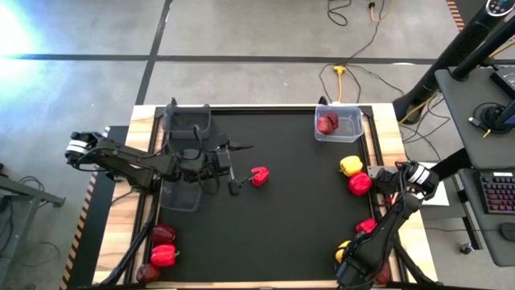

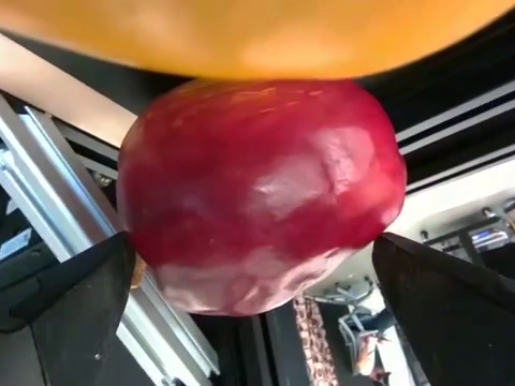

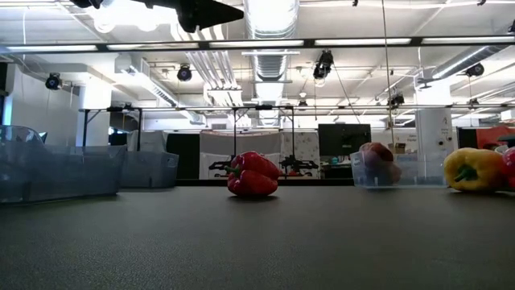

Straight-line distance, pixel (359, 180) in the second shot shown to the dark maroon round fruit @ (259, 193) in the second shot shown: 24 millimetres.
